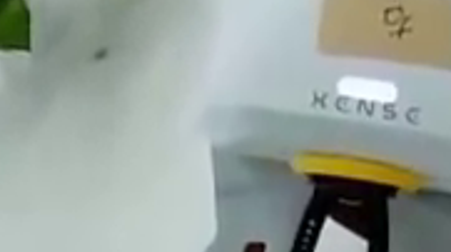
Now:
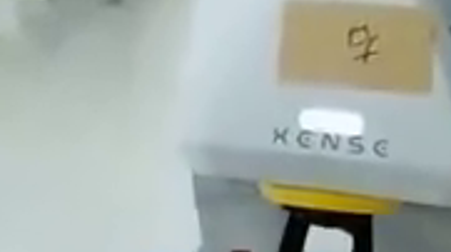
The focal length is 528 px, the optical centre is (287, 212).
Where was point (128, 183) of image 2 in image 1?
[119, 246]
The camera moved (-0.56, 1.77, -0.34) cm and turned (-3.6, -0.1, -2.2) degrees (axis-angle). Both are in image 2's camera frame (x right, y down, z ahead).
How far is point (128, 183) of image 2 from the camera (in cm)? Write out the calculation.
Same point in image 1: (119, 246)
Lens distortion: too large to triangulate
Depth: about 36.7 cm
